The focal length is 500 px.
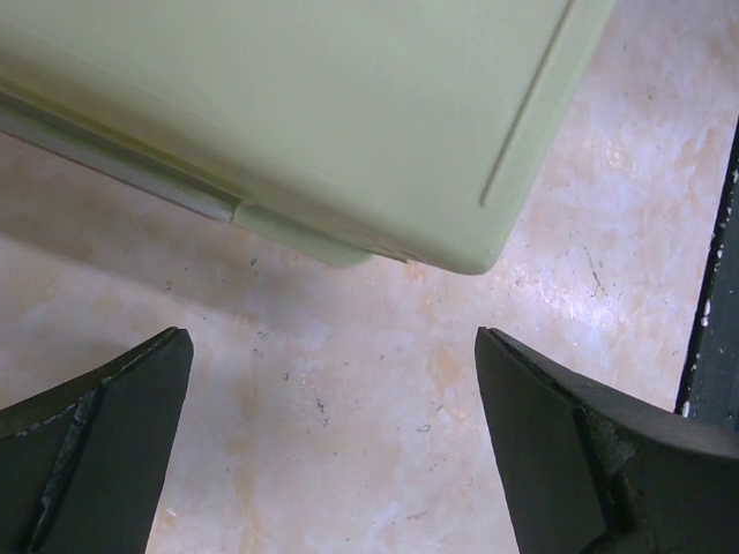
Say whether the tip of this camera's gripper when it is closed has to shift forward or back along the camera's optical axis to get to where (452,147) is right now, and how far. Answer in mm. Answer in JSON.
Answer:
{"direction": "back", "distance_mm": 21}

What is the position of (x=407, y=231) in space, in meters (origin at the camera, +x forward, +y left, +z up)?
(0.123, -0.009, 0.011)

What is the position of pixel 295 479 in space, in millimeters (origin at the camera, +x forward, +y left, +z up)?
(196, 30, -80)

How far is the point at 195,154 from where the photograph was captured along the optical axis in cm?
10.5

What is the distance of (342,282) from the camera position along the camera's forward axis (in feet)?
0.676

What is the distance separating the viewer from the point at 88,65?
8.9 centimetres

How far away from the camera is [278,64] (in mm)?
106

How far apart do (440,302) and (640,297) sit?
0.142m

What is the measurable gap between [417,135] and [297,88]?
0.104 ft

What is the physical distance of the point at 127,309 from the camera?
0.544 ft

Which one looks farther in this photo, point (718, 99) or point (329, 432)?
point (718, 99)

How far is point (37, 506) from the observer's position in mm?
70

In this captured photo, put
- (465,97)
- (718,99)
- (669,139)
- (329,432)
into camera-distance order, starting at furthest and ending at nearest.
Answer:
(718,99) → (669,139) → (329,432) → (465,97)

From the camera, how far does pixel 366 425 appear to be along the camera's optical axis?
0.212m

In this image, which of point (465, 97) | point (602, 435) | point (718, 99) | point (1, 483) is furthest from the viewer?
point (718, 99)

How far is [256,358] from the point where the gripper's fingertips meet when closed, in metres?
0.052

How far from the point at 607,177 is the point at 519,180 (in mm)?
177

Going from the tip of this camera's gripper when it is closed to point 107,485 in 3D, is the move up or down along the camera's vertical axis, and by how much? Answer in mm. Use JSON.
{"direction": "down", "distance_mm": 21}

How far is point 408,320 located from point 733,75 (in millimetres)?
297

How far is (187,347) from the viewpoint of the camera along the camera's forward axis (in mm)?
142

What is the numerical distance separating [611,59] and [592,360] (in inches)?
6.61

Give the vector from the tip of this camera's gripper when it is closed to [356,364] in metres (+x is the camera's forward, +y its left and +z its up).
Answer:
(0.060, -0.006, -0.017)

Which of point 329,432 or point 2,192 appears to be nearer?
point 2,192

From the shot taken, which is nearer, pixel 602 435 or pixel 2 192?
pixel 602 435

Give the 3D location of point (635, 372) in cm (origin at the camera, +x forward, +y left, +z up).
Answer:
(29.7, -15.2, -5.5)

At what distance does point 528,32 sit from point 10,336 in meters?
0.179

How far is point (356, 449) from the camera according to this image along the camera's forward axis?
0.686 feet
